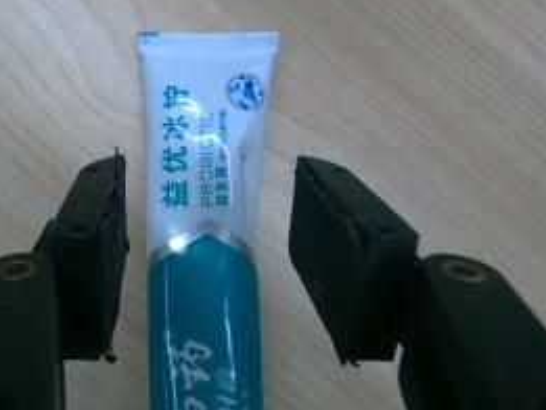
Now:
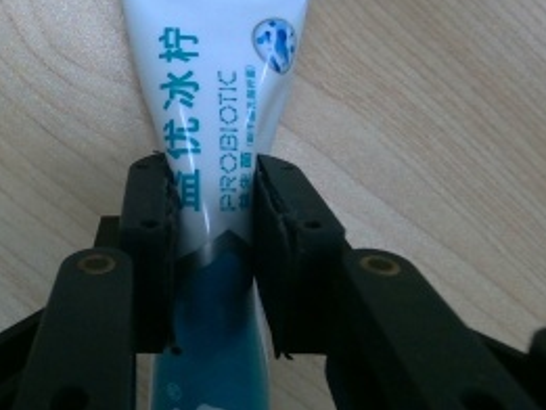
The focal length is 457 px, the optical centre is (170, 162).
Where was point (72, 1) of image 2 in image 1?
[111, 63]
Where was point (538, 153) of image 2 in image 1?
[477, 168]
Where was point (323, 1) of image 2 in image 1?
[296, 57]
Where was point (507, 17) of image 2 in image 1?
[441, 64]
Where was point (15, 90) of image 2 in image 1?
[70, 128]
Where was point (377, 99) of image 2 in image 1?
[342, 128]
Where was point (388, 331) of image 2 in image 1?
on the gripper
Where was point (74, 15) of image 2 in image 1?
[112, 73]
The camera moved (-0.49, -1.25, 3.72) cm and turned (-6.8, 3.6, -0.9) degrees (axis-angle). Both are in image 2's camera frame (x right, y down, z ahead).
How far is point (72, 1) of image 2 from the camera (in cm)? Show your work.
In image 1: (111, 63)
Lens distortion: small
Without the rotation = (111, 63) rotated by (6.8, -3.6, 0.9) degrees = (81, 2)
Parallax in x = 81 - 72 = 9 px, too small to triangulate
Depth by eye ≈ 11.3 cm
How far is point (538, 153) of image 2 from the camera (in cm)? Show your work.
In image 1: (477, 168)
Lens distortion: small
Without the rotation = (477, 168) rotated by (6.8, -3.6, 0.9) degrees = (439, 119)
Parallax in x = 439 - 538 = -99 px
Pixels from centre = 439 - 170 = 269 px
Depth = (focal length × move right - pixels from centre × move ahead) / parallax = (457 × (-0.49) - 269 × 3.72) / (-99) = (-223.93 - 1000.68) / (-99) = -1224.61 / (-99) = 12.4 cm
